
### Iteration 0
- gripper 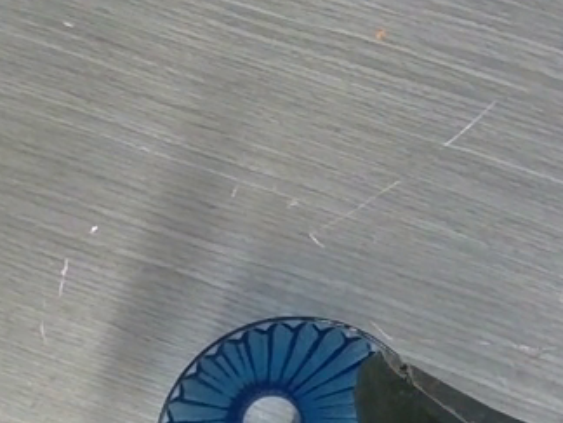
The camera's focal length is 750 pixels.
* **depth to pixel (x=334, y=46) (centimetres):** 33.9
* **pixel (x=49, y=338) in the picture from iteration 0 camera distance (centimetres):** 31.5
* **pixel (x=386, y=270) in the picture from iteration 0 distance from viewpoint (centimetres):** 33.3

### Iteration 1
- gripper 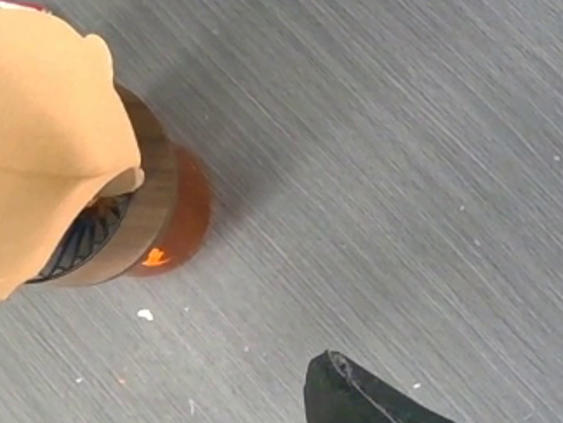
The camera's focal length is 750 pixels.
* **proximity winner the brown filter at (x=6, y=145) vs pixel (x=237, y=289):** brown filter at (x=6, y=145)
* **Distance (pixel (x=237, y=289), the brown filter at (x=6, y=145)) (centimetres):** 23.0
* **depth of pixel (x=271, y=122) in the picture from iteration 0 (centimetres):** 33.3

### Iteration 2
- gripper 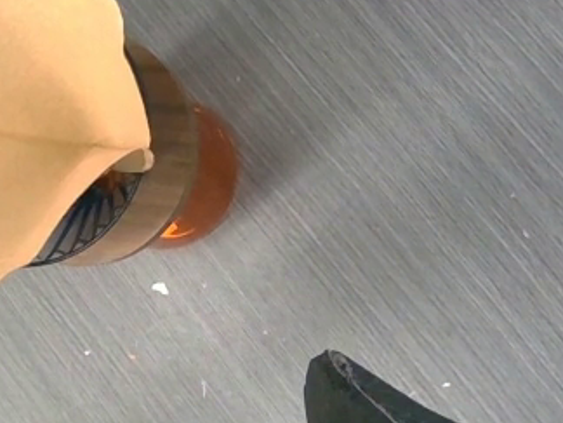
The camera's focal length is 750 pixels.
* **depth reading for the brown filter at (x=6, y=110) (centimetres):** 22.9
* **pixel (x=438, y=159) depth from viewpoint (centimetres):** 43.4
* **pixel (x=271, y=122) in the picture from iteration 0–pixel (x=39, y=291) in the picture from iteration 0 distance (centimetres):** 12.5
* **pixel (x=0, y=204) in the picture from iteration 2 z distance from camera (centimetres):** 23.2

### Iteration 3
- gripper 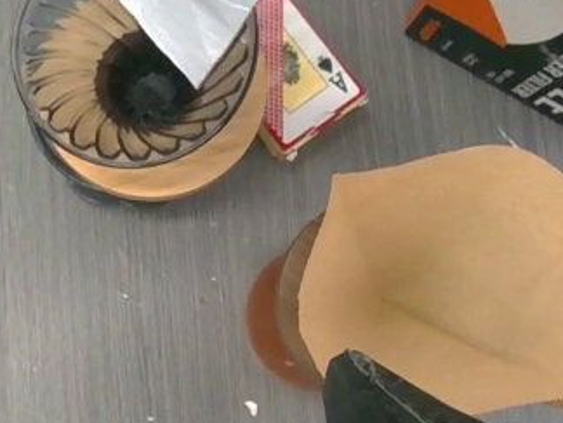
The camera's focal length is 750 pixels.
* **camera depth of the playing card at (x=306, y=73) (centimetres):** 48.7
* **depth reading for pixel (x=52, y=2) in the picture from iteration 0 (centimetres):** 32.9
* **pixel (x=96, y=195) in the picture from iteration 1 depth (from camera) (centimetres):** 25.8
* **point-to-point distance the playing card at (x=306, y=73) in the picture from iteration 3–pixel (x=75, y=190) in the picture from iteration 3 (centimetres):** 16.2
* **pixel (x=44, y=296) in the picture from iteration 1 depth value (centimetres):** 48.2
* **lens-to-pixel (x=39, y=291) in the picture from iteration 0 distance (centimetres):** 31.6
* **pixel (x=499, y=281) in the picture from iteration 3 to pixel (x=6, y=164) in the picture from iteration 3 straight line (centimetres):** 30.6
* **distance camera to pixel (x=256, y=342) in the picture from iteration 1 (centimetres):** 46.9
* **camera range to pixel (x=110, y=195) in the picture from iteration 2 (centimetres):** 25.0
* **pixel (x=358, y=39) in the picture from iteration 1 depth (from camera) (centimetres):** 48.0
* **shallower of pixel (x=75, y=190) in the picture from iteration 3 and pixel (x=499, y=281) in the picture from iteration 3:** pixel (x=499, y=281) in the picture from iteration 3
